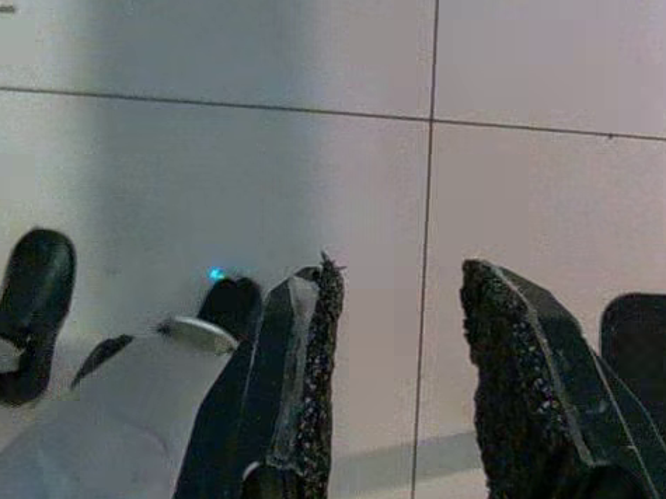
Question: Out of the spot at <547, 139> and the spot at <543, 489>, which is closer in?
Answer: The spot at <543, 489>

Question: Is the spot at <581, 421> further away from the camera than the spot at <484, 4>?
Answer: No

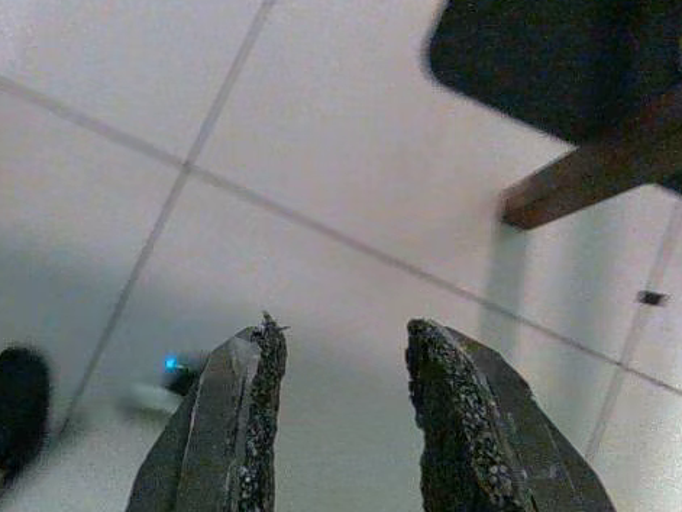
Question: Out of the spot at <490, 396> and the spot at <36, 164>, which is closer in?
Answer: The spot at <490, 396>

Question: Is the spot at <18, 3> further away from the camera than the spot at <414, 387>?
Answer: Yes

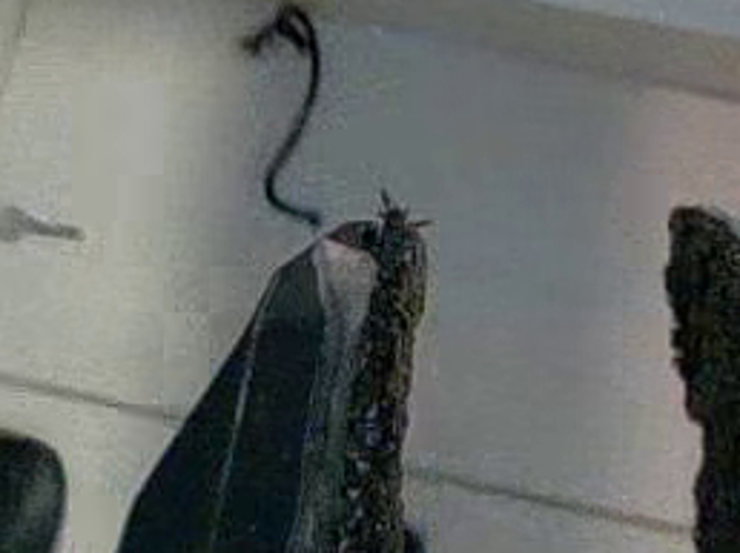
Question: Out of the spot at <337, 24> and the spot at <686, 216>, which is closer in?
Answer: The spot at <686, 216>

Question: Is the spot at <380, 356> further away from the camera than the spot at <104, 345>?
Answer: No

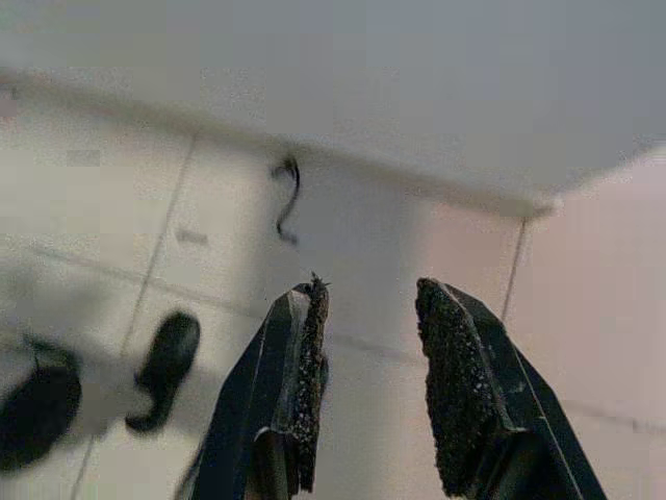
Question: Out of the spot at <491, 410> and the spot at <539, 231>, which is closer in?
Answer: The spot at <491, 410>

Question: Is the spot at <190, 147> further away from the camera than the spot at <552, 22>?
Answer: Yes

